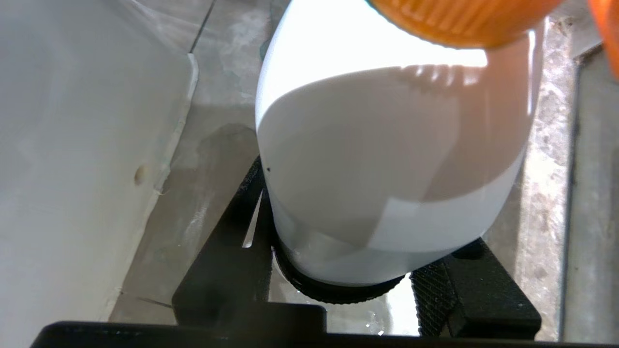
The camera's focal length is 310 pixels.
If you stretched a string from the spot at (101,173) straight to the spot at (105,132), how long would it be in centimeters? 2.8 cm.
If you stretched a string from the spot at (556,167) straight to the spot at (196,190), how long would it be in centimeters? 32.9 cm.
If you stretched a string from the spot at (240,67) straight to the spot at (567,172), how long would it be in centimeters? 32.8 cm.
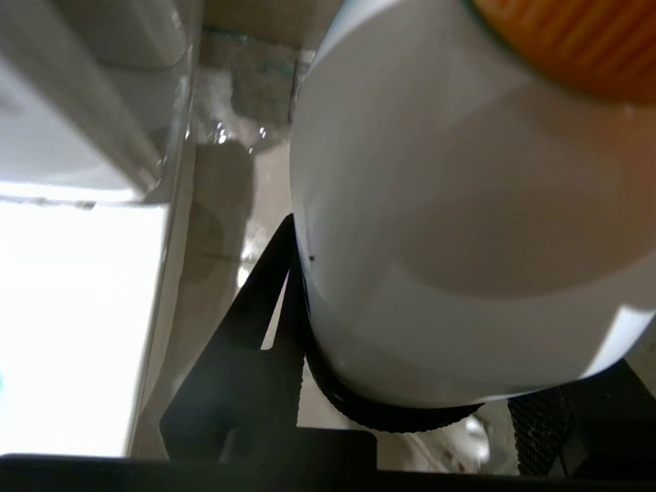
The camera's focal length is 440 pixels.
If you stretched a string from the spot at (124,276) straight to the spot at (130,265), how long would it be in centimeters? 0.8 cm.
If you stretched a string from the spot at (156,282) straight to the spot at (2,389), how long would it be in centimeters? 10.4 cm.
If you stretched a string from the spot at (134,292) straight to the spot at (162,227), how long would it be in centimeters? 4.5 cm.
